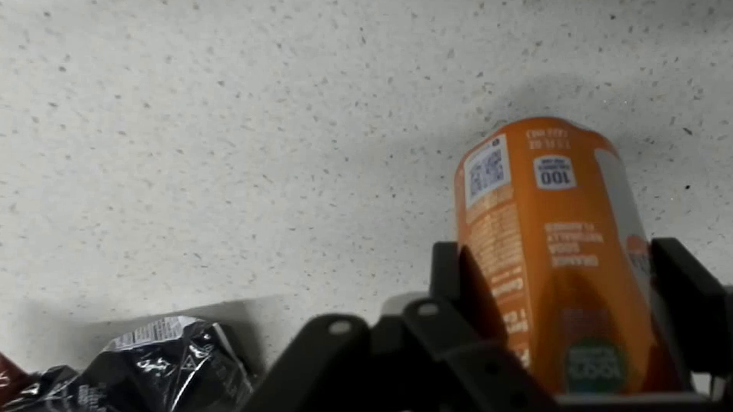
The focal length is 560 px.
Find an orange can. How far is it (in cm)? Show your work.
Pixel: (564, 247)
Edge pixels: (476, 276), (647, 245)
Apparent size = √((647 − 476)² + (276 − 245)²) = 174 px
Physical size ≈ 4.6 cm
Distance from the camera = focal length × physical size ÷ apparent size = 560 × 4.6 ÷ 174 = 14.8 cm
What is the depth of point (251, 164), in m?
0.27
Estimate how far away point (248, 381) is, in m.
0.35
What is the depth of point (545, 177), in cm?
15.1
